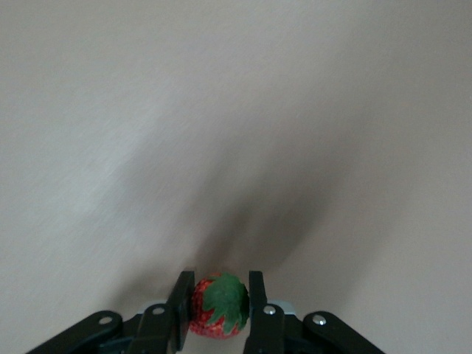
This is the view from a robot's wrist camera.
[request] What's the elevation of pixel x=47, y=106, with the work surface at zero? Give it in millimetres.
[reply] 0 mm
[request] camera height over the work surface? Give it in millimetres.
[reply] 165 mm
